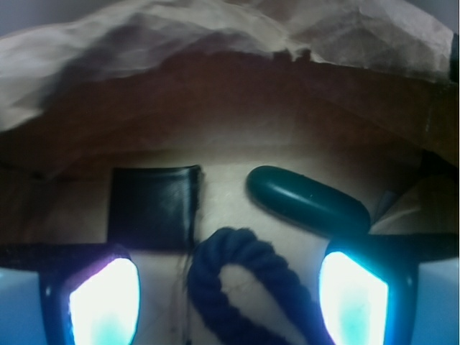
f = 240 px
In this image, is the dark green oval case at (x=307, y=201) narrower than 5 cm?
Yes
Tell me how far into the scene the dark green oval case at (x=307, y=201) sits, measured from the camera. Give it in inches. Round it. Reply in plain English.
The range from the camera to the dark green oval case at (x=307, y=201) is 5 in.
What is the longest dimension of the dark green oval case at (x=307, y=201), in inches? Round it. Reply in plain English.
The estimated length of the dark green oval case at (x=307, y=201) is 3 in.
